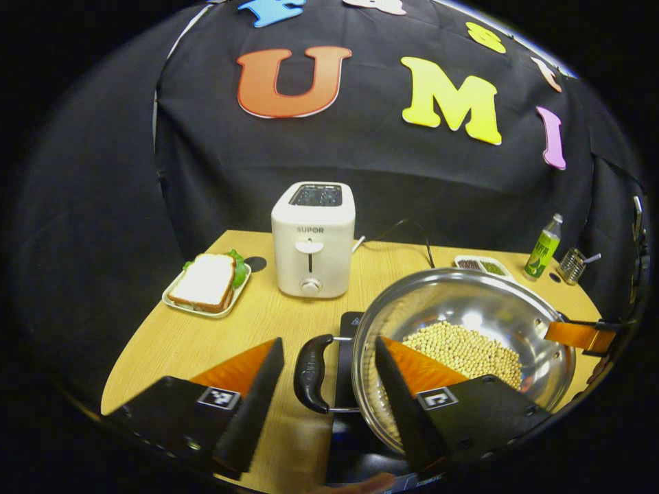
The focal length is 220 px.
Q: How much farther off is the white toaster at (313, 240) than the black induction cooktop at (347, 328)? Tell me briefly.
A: by 1.8 in
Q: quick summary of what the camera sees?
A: A gripper is over a wooden table with a white toaster, a sandwich on a plate, and a steel pan of round beige pieces, in front of a black cloth with colorful letters.
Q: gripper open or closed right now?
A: The gripper is open.
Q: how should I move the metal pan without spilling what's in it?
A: Keep it level, move slowly
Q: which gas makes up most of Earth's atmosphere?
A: Nitrogen
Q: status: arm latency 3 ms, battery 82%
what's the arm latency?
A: 3 ms
